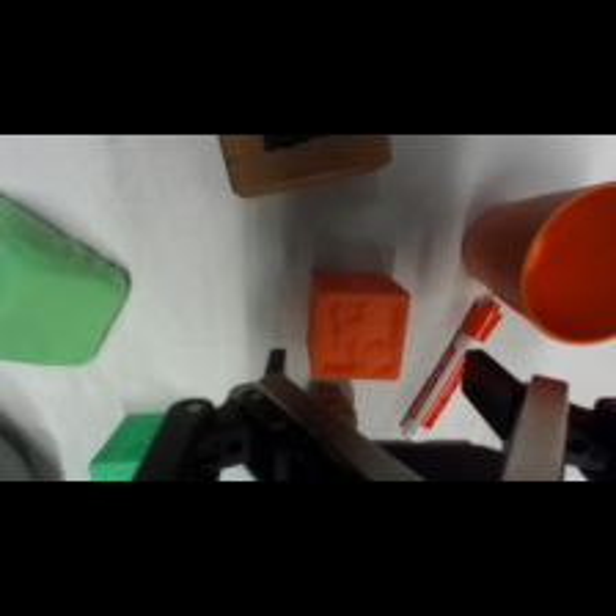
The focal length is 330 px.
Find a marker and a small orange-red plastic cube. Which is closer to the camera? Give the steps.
Marker: pixel (485, 317), depth ≈ 23.9 cm
Small orange-red plastic cube: pixel (358, 323), depth ≈ 19.4 cm
Compare the depths: 19.4 < 23.9
Closer: small orange-red plastic cube
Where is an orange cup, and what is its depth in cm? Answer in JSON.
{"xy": [551, 257], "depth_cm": 22.8}
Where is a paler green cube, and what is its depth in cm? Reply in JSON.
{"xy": [59, 303], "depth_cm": 20.0}
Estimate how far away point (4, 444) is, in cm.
24.4
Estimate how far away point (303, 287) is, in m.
0.238
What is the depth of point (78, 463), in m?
0.272
